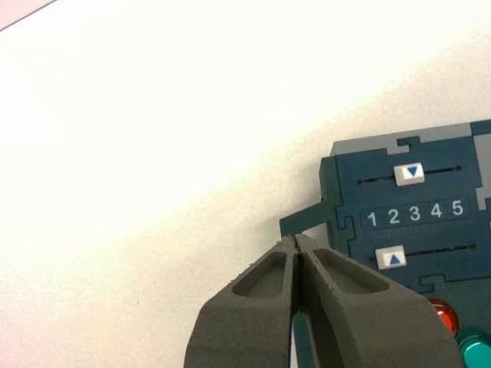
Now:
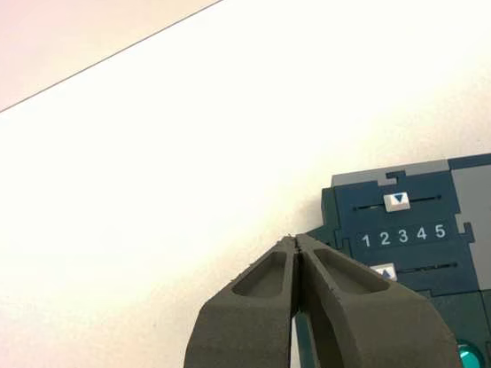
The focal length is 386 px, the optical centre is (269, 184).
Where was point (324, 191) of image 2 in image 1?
[324, 160]
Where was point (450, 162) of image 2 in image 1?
[473, 126]
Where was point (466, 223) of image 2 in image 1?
[488, 199]
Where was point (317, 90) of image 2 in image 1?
[315, 35]
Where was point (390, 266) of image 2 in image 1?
[399, 249]
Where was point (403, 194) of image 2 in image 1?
[417, 166]
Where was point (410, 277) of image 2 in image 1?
[422, 261]
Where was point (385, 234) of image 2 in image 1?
[395, 211]
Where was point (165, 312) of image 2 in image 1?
[148, 289]
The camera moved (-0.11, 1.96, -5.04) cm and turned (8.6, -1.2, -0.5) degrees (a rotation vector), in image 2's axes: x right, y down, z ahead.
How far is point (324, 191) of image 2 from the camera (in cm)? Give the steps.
In image 1: (324, 160)
Lens distortion: small
Without the rotation = (324, 160) rotated by (-8.6, 1.2, 0.5) degrees = (332, 219)
Disparity in y = 219 − 191 = 28 px
Pixels from centre = 219 − 184 = 35 px
Depth = (focal length × move down − pixels from centre × move ahead) ÷ disparity = (386 × 1.96 − 35 × (-5.04)) ÷ 28 = (756.56 − (-176.4)) ÷ 28 = 932.96 ÷ 28 = 33.3 cm
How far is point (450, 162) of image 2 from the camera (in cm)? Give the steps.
In image 1: (473, 126)
Lens distortion: small
Without the rotation = (473, 126) rotated by (-8.6, 1.2, 0.5) degrees = (481, 186)
Disparity in x = 481 − 450 = 31 px
Pixels from centre = 481 − 269 = 212 px
Depth = (focal length × move right − pixels from centre × move ahead) ÷ disparity = (386 × (-0.11) − 212 × (-5.04)) ÷ 31 = (-42.46 − (-1068.48)) ÷ 31 = 1026.02 ÷ 31 = 33.1 cm
